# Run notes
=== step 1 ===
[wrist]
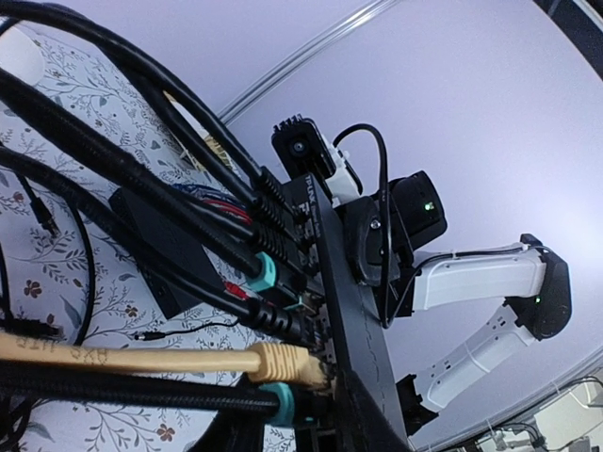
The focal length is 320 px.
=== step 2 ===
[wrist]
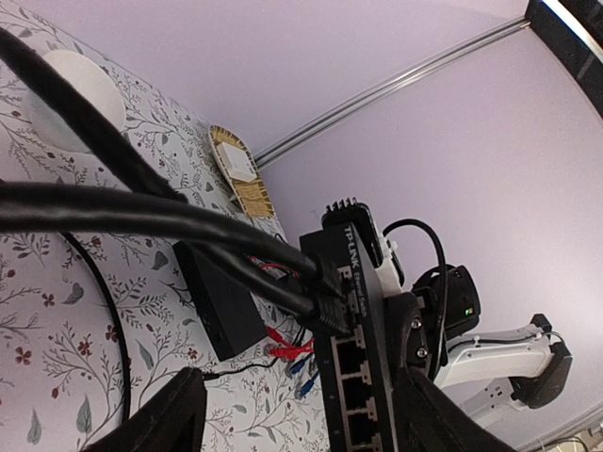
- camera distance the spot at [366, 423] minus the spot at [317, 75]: -59 cm
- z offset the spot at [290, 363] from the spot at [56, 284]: 29 cm
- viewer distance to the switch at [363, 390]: 11 cm
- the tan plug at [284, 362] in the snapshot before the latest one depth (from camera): 8 cm
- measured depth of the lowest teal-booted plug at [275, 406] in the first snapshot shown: 7 cm
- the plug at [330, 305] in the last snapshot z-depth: 10 cm
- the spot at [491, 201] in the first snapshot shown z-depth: 62 cm
